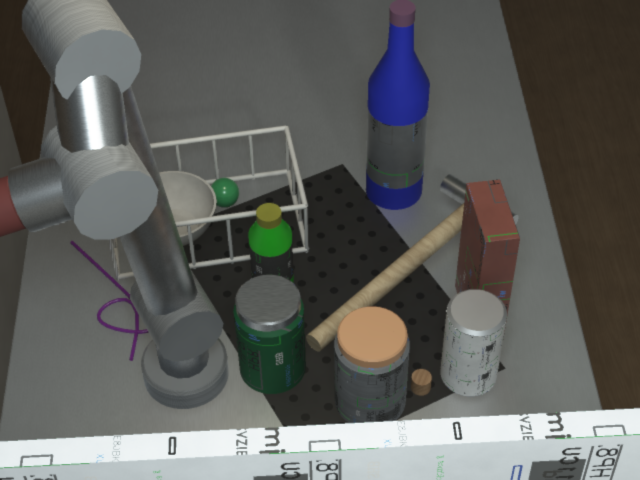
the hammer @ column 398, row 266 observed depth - 1.5m.
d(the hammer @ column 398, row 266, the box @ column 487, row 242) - 0.2m.
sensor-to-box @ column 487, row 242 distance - 1.3m.
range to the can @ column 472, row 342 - 1.3m.
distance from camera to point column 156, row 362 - 1.4m.
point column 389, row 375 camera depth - 1.3m.
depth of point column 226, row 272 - 1.5m.
